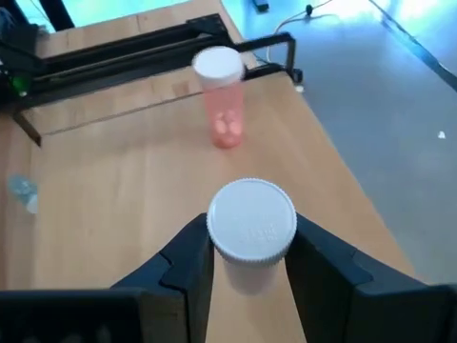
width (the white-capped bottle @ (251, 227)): 1.0 in.
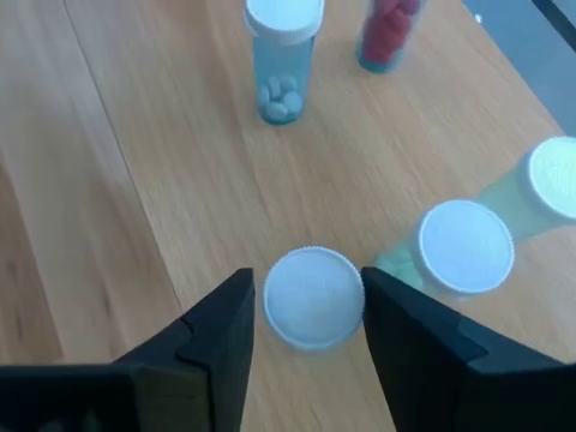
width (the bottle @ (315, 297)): 1.0 in.
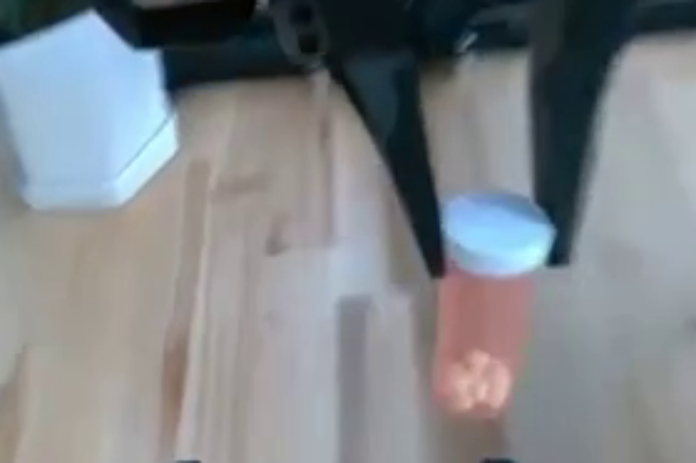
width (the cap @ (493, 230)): 1.0 in.
